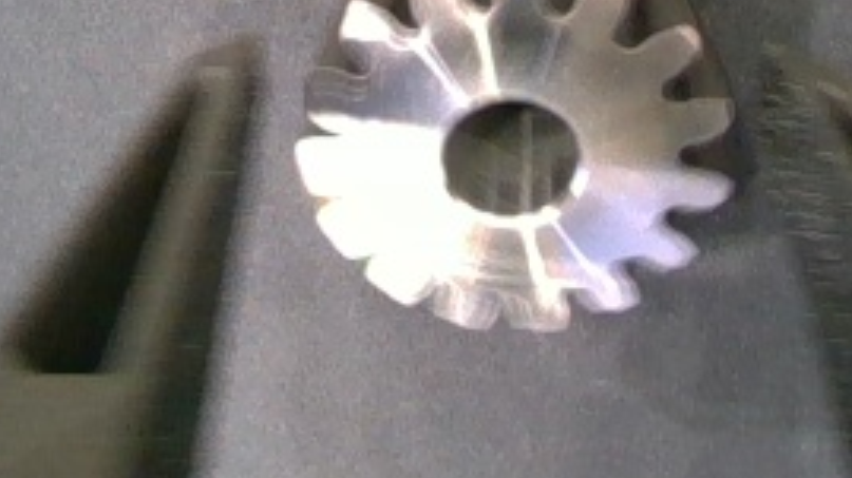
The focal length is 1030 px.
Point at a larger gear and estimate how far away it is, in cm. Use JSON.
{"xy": [495, 172], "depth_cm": 12.1}
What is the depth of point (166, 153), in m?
0.102
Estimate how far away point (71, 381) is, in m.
0.076
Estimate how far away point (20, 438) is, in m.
0.072
